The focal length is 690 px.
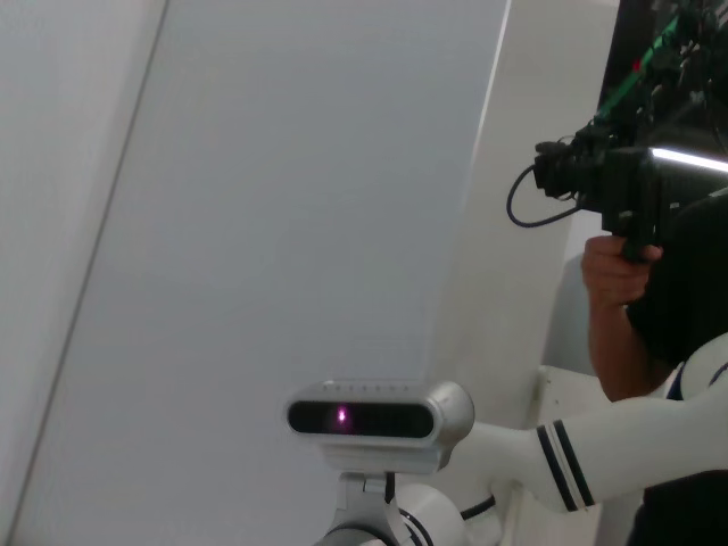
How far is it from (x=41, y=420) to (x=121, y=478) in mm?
103

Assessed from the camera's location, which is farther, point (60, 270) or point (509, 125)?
point (509, 125)

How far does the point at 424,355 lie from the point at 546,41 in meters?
0.885

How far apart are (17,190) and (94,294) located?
0.176m

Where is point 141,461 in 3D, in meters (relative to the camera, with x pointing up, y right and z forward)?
(-0.196, -0.226, 0.736)

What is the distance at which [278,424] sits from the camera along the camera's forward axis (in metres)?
0.729

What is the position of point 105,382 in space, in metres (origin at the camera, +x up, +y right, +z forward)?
(-0.114, -0.267, 0.742)

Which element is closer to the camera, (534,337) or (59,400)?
(59,400)

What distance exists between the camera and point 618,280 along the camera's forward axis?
0.704 meters

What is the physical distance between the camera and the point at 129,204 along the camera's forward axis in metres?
0.752

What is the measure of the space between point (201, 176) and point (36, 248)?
184mm

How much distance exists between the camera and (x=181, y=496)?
0.731 m

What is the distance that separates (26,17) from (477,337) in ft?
2.923

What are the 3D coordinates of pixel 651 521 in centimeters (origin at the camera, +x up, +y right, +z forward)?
(-27.0, 32.4, 76.9)

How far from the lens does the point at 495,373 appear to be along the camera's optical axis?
127.3 centimetres

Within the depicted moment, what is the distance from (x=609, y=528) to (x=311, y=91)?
104.6cm

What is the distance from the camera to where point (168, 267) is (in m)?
0.748

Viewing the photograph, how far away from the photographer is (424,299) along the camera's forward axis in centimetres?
72.6

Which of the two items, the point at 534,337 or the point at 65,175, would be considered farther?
the point at 534,337

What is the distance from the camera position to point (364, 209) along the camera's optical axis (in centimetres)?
73.6

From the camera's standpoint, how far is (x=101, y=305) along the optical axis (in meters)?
0.747
